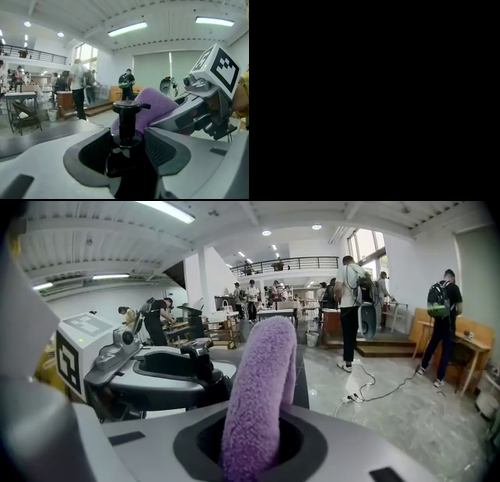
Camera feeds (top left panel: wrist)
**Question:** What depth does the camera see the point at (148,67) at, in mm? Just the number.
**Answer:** 3434

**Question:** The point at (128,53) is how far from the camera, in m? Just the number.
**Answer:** 3.611

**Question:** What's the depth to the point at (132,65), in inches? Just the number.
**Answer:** 143.1

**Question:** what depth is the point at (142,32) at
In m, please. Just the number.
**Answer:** 2.322

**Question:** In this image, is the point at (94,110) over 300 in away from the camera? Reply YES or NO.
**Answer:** NO

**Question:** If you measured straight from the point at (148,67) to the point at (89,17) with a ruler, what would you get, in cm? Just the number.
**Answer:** 305.2

